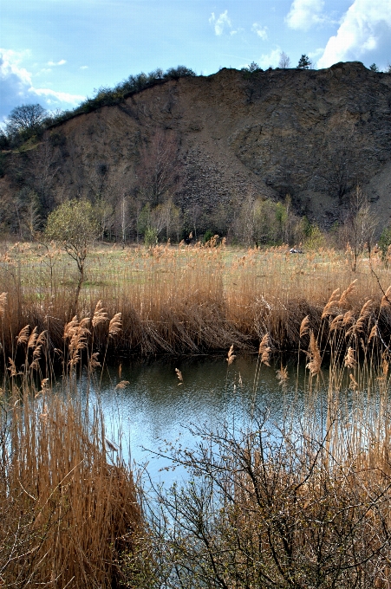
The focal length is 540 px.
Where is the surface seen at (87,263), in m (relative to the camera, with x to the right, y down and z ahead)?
(-2.17, -0.62, 10.80)

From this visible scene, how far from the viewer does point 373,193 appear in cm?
3544

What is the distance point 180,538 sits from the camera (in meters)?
2.39

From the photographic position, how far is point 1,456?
3.40 meters

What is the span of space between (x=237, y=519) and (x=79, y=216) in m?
7.97

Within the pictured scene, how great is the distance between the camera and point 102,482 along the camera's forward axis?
3.21 m

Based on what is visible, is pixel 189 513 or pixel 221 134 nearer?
pixel 189 513

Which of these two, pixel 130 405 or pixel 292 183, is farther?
pixel 292 183

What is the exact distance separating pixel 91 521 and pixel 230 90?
38463 millimetres

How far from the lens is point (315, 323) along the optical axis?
8969 millimetres

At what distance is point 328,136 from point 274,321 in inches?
1215

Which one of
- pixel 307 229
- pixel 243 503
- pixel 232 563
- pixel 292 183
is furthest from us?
pixel 292 183

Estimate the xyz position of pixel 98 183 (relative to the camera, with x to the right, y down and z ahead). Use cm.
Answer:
(-600, -688, 3306)

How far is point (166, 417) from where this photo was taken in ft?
19.8

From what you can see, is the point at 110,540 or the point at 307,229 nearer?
the point at 110,540

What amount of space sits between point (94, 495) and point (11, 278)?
557 cm

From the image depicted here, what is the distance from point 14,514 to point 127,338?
5749mm

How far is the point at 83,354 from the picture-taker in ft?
26.8

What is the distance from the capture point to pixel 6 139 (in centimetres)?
3566

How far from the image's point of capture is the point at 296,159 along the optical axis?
118 feet

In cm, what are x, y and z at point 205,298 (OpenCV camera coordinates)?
(17, 6, 883)

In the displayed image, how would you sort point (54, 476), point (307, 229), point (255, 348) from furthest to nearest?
point (307, 229)
point (255, 348)
point (54, 476)

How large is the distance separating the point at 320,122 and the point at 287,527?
3777 cm
